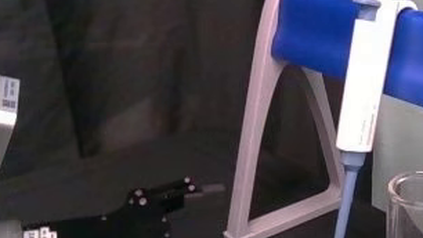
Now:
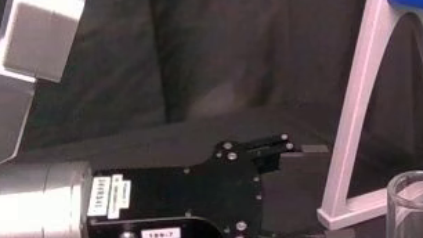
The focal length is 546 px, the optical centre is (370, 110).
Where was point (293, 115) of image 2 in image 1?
[203, 141]
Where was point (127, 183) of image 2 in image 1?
[54, 234]
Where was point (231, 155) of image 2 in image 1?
[142, 201]
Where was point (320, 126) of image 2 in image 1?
[227, 150]
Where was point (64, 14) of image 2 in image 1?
[1, 123]
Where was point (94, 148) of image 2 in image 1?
[10, 188]
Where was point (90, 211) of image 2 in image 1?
out of view
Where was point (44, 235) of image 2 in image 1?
out of view
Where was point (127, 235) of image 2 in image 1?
out of view
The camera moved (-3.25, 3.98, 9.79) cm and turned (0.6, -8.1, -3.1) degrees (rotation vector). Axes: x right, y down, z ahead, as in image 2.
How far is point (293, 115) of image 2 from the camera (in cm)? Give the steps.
Match in image 1: (203, 141)
Lens distortion: small
With the camera's turn undone = (203, 141) rotated by (-0.6, 8.1, 3.1) degrees = (283, 139)
Disparity in y = 139 − 115 = 24 px
Pixels from centre = 139 − 110 = 29 px
Depth = (focal length × move down − pixels from centre × move ahead) ÷ disparity = (546 × 3.98 − 29 × 9.79) ÷ 24 = (2173.08 − 283.91) ÷ 24 = 1889.17 ÷ 24 = 78.7 cm
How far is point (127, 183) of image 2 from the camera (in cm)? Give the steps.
Match in image 1: (54, 234)
Lens distortion: too large to triangulate
Estimated depth ≈ 31.8 cm
